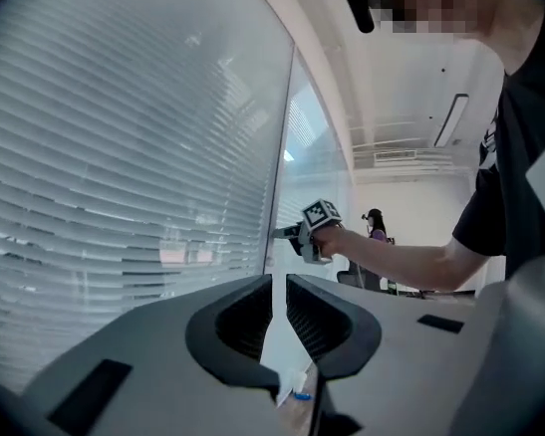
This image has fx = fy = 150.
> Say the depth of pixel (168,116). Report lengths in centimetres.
20.3 centimetres.
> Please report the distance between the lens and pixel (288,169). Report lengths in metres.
0.536 metres.
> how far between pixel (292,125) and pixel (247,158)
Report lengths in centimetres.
32.7 centimetres.
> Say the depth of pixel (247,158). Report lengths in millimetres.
371 millimetres.
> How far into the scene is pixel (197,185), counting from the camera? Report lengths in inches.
10.7 inches.
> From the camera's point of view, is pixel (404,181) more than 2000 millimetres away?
Yes.
